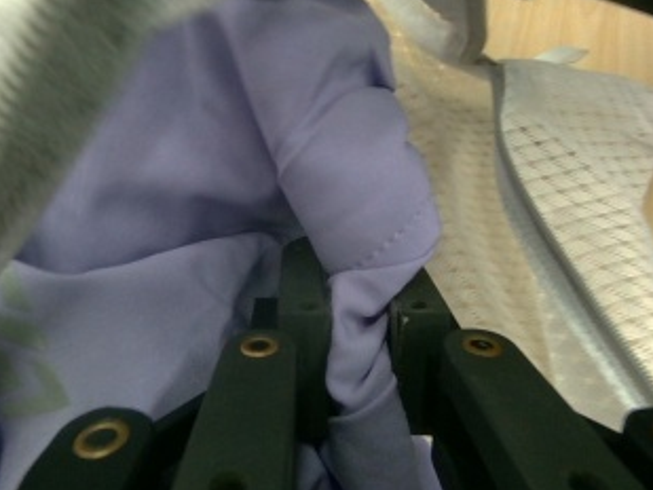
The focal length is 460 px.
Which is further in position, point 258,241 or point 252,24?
point 258,241

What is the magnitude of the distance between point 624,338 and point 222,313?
0.14 metres

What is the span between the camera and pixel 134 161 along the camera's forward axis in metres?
0.10

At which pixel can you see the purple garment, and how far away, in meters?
(199, 203), 0.108 meters

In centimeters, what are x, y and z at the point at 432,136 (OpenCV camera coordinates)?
(4.6, -4.8, 20.4)

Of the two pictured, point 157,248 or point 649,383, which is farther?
point 649,383

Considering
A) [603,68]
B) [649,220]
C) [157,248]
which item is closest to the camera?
[157,248]

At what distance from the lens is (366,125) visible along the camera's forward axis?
8.1 cm

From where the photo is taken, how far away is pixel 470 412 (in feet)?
0.20

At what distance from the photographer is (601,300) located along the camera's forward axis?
0.532 ft

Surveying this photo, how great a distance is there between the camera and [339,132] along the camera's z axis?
0.264 feet

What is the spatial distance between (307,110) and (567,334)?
0.431 feet

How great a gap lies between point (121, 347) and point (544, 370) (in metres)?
0.13

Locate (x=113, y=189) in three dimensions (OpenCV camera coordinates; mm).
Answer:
(-50, -13, 104)

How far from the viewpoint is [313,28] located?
83mm

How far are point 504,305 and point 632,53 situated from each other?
0.21 m

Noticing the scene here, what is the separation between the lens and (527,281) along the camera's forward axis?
17.4 cm

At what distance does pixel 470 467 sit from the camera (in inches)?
2.55
